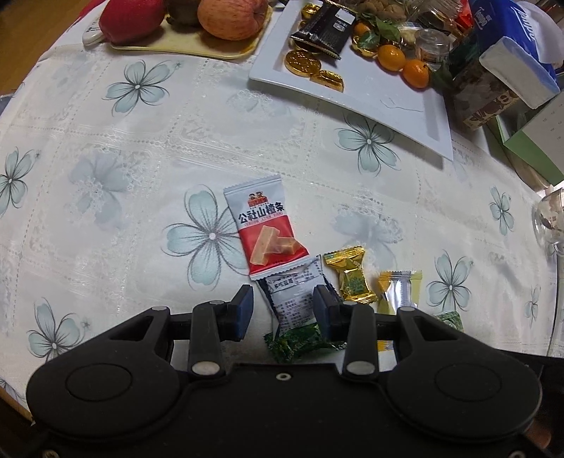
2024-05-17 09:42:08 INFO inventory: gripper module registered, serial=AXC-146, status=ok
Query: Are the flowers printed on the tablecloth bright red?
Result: No, they're grey-blue.
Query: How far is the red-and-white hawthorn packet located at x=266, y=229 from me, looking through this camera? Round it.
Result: 0.20 m
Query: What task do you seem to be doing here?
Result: Picking up wrapped snacks from a table
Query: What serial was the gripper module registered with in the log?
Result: AXC-146
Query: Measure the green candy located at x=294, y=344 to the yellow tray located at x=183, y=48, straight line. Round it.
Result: 0.32 m
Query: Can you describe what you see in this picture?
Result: A black gripper is over a few small wrapped snacks on a floral tablecloth, with fruit and a white tray of food items along the far side.
